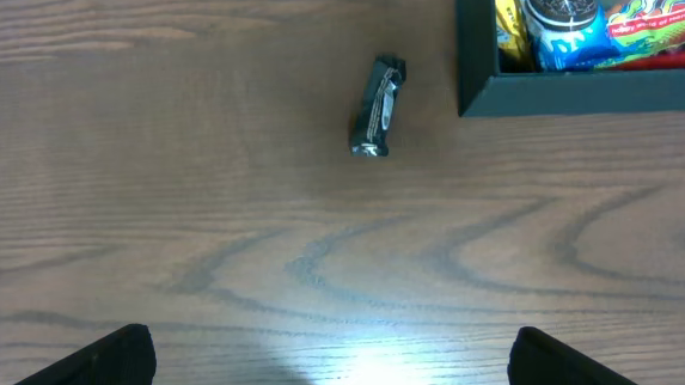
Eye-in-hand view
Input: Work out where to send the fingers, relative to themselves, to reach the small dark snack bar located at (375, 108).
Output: I'd say 3.7 cm to the right, 1.1 cm up and 23.4 cm forward.
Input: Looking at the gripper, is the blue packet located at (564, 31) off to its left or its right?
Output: Easy: right.
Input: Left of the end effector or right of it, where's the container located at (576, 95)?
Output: Hmm, right.
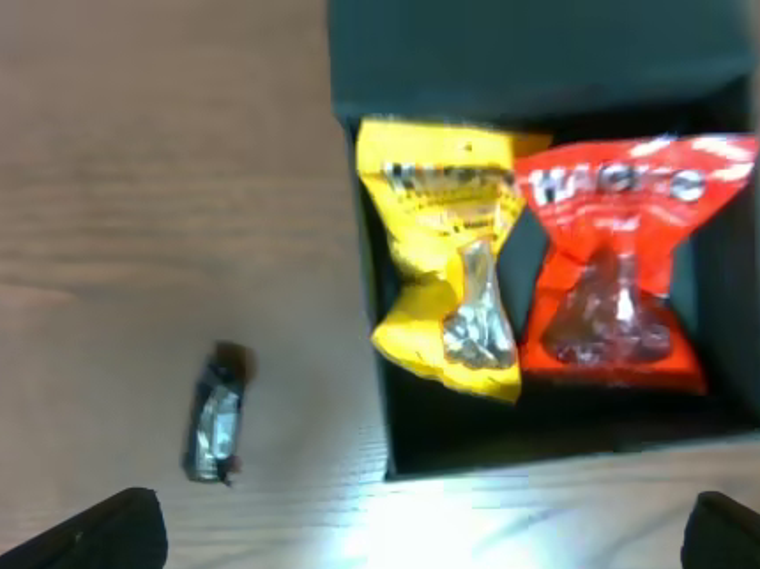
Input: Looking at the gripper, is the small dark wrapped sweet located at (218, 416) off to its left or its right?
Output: Easy: left.
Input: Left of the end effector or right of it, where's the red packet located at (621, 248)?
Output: Hmm, right.
